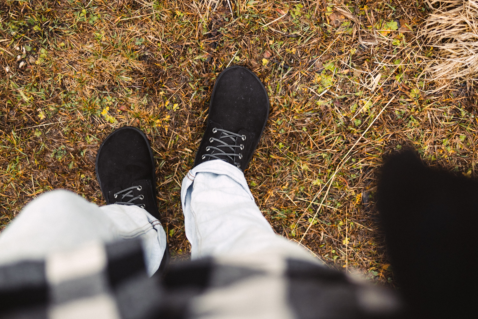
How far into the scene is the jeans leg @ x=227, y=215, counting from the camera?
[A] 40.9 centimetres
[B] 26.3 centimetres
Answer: A
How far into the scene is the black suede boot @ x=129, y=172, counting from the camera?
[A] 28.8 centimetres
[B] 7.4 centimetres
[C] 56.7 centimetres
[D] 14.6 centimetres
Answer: C
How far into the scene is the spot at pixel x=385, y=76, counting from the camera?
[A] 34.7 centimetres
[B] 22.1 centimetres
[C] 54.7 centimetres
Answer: C
